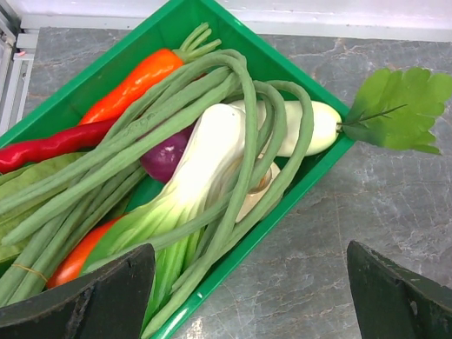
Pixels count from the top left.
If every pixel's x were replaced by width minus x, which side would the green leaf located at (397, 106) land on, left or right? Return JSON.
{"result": "left"}
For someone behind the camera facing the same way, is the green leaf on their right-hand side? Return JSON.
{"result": "yes"}
